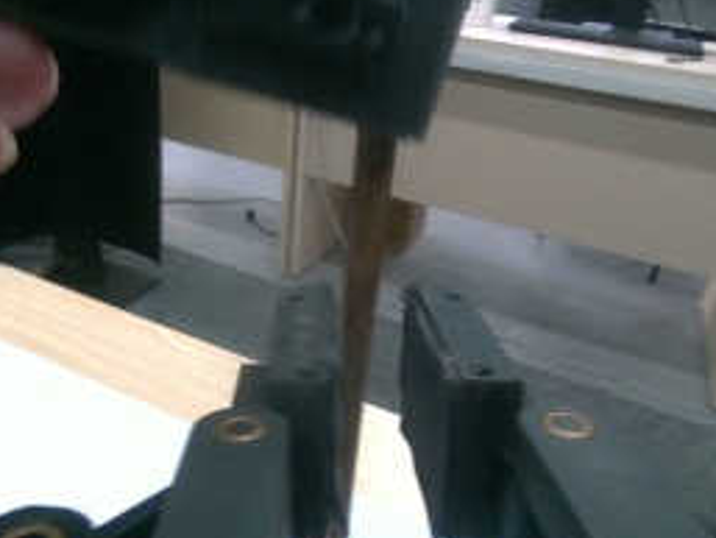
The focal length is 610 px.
**Question:** Give the depth of the surface at 132,126 relative to the camera. Answer in centimetres.
**Answer:** About 136 cm

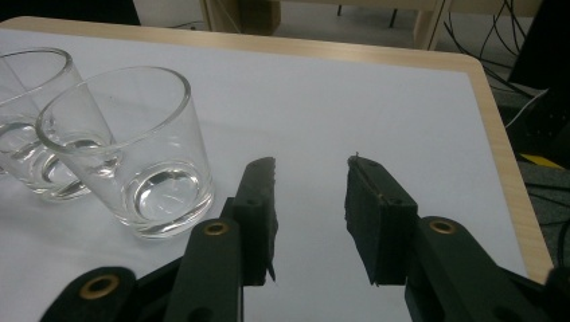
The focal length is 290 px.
**Question:** Give the depth of the white mat @ 350,101 relative to the camera. Answer in centimetres.
**Answer:** About 29 cm

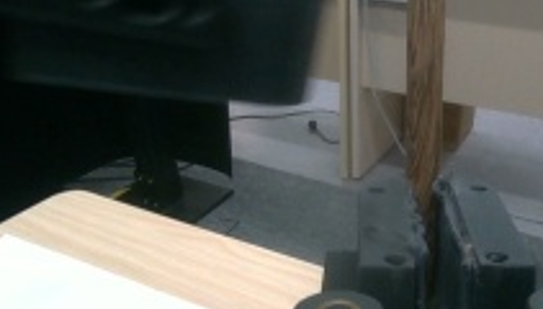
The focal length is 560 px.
**Question:** Give the depth of the surface at 34,173 relative to the camera. Answer in centimetres.
**Answer:** About 158 cm

